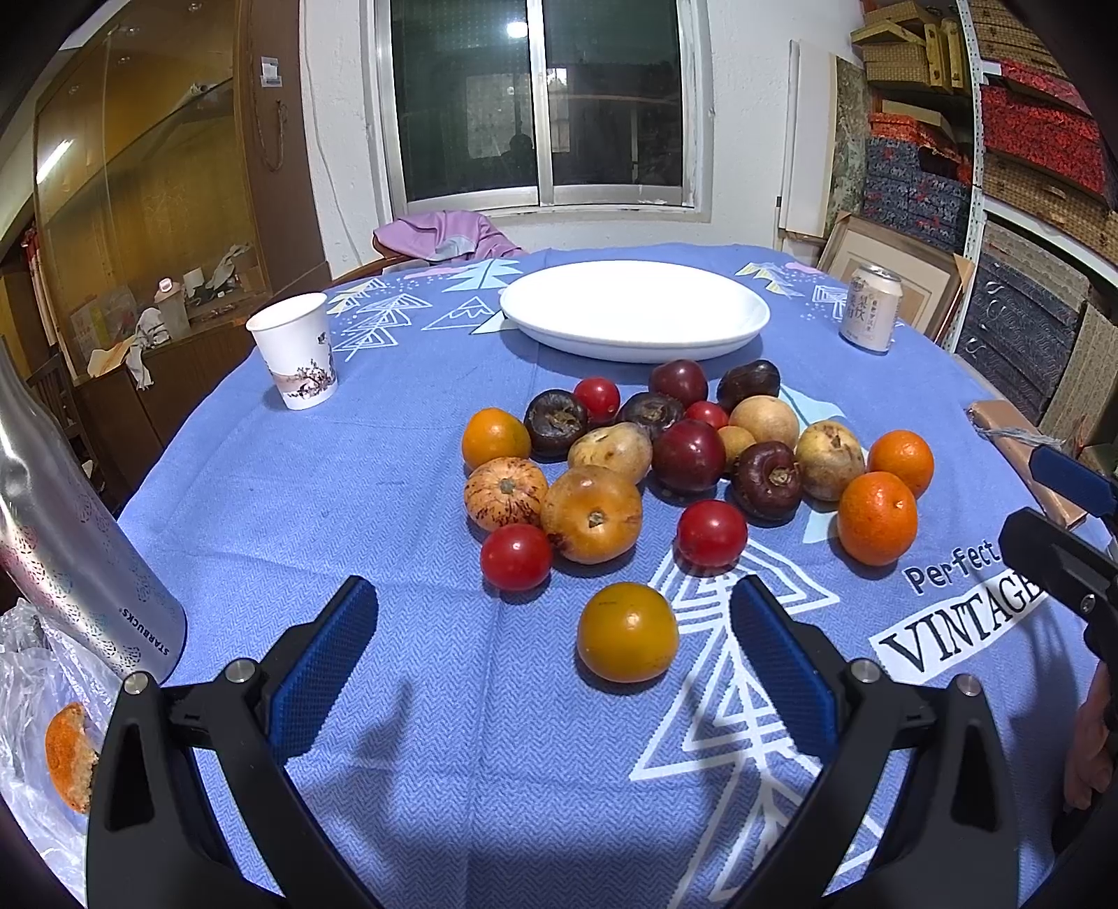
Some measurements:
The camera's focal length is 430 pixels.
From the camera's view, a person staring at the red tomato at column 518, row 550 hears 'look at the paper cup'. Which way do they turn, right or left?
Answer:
left
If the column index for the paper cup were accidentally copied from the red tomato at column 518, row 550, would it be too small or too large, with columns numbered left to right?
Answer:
too large
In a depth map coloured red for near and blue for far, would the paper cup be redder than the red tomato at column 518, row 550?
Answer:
no
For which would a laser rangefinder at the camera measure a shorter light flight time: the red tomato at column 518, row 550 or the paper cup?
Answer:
the red tomato
